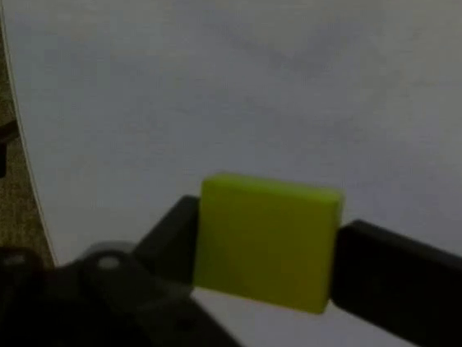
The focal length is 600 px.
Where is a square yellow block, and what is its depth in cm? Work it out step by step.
Position in the image: (268, 226)
Edge pixels: (198, 231), (332, 252)
Size in the image = sqrt((332 - 198)^2 + (252 - 231)^2) = 136 px
Real size: about 3.2 cm
Distance = focal length * real size / size in the image = 600 * 3.2 / 136 = 14.1 cm
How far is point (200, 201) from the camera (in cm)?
14.8
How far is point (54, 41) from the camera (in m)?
0.291
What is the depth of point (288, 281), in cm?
14.3
